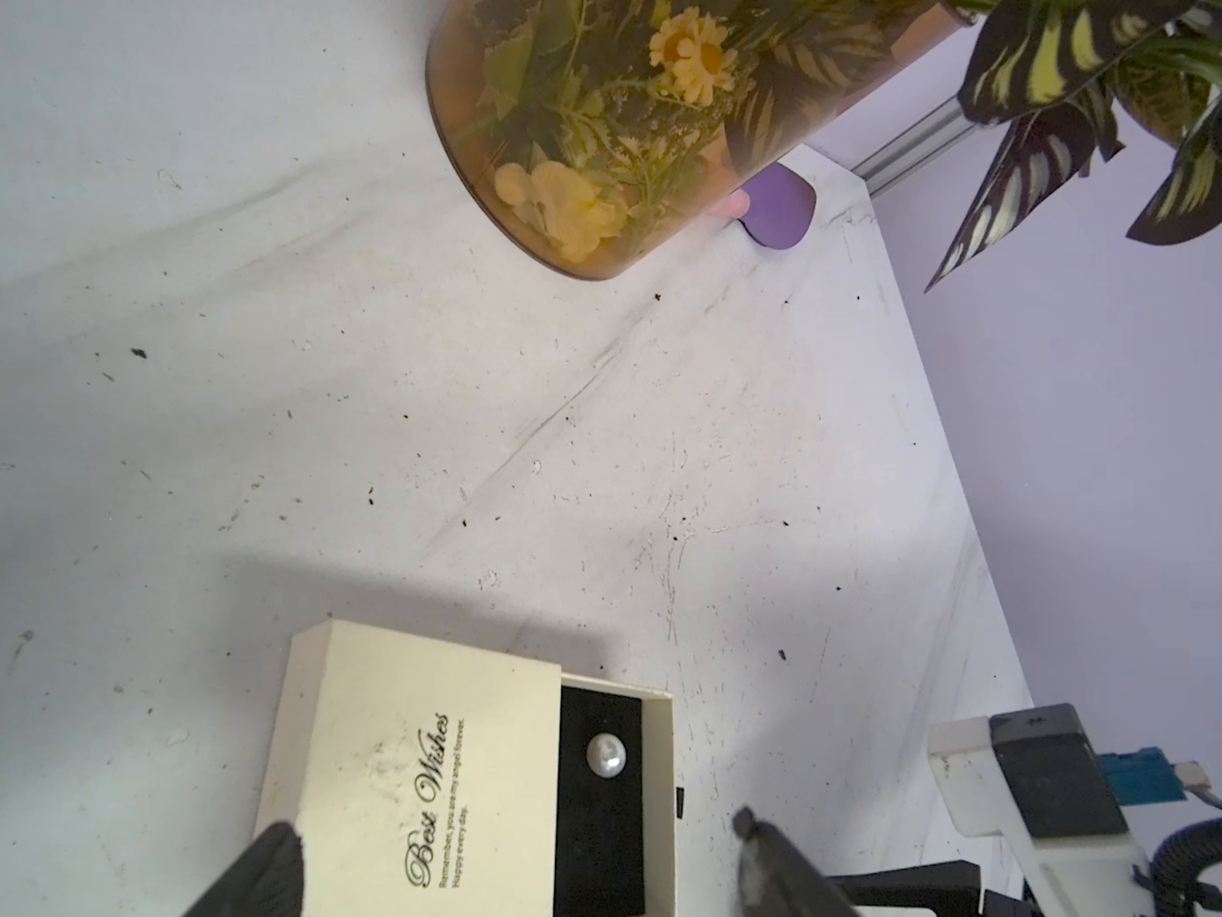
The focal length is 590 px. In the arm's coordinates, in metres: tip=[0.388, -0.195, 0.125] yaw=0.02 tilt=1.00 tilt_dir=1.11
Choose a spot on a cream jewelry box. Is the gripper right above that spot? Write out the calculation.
Cream jewelry box: pixel (481, 852)
Where the gripper would land: (365, 826)
Offset right in the picture ~ 0.034 m
Offset up in the picture ~ -0.008 m
Picture right, in the arm's axes = (cos(yaw), sin(yaw)) = (cos(0.02), sin(0.02)) = (1.000, 0.020)
Picture up, in the arm's axes = (-sin(yaw), cos(yaw)) = (-0.020, 1.000)
Move = offset right * picture right + offset up * picture up = 0.034 * (1.000, 0.020) + (-0.008) * (-0.020, 1.000) = (0.034, -0.007) m
New position = tip + move = (0.388, -0.195) + (0.034, -0.007) = (0.422, -0.202) m
Length of the move = sqrt(0.034**2 + (-0.007)**2) = 0.035 m
Lined up (within 0.02 m)? 0.035 >= 0.02, so no
